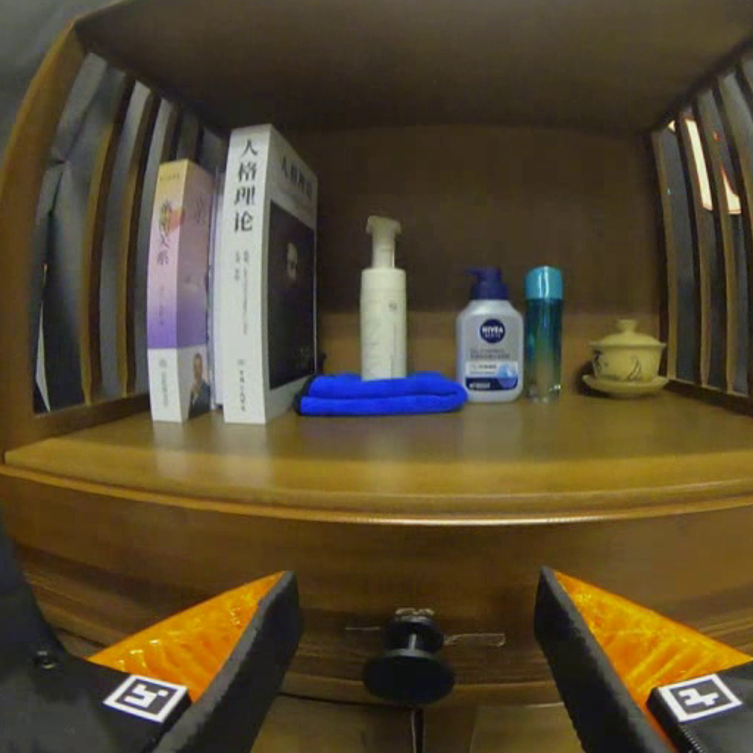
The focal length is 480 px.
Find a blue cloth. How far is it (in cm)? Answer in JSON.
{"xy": [425, 394], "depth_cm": 38.2}
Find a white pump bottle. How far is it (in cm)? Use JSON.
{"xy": [380, 291], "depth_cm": 42.3}
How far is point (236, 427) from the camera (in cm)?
32.4
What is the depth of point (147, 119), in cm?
31.9
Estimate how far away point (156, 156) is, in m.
0.350
